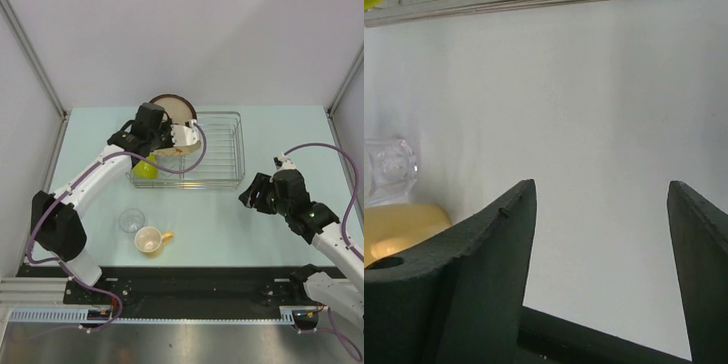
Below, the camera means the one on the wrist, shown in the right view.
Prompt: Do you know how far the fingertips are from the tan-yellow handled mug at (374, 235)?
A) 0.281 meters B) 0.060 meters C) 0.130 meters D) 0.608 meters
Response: A)

